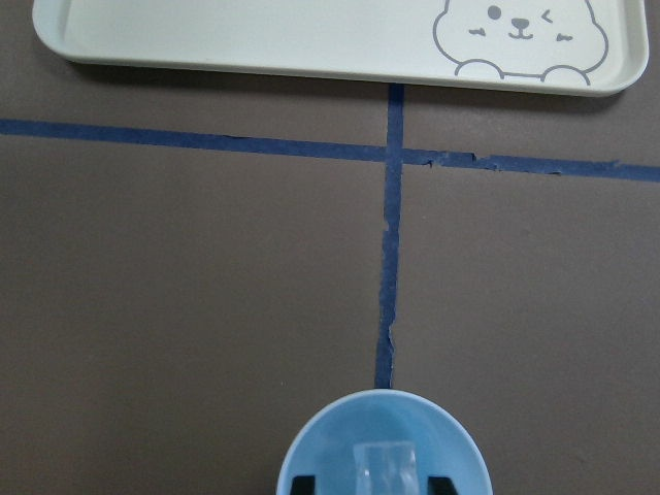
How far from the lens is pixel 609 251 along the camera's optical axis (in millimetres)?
276

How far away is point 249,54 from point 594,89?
21.2cm

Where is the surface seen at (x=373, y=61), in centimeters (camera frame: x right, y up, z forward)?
(2.7, 11.6, 29.9)

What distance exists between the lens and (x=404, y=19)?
1.007 ft

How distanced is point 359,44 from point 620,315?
0.732 feet

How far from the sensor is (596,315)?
26.8cm

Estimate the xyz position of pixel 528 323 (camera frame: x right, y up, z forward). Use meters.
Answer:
(0.110, -0.043, 0.266)

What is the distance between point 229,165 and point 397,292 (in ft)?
0.41

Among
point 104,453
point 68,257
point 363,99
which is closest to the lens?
point 104,453

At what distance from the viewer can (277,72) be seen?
11.51 inches

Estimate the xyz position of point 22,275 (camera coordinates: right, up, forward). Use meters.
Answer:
(-0.173, -0.017, 0.266)

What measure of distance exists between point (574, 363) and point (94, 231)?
0.28m

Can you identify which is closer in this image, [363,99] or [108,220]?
[108,220]

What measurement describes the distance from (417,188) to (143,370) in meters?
0.18

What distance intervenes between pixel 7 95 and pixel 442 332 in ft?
0.97

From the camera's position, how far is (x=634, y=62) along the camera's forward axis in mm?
299

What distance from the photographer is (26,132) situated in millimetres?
286

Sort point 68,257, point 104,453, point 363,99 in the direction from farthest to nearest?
1. point 363,99
2. point 68,257
3. point 104,453

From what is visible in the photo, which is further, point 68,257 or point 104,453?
point 68,257

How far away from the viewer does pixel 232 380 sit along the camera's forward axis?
0.26 m

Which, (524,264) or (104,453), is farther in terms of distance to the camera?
(524,264)

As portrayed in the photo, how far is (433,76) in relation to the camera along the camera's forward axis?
11.36 inches

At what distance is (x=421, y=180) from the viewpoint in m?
0.28
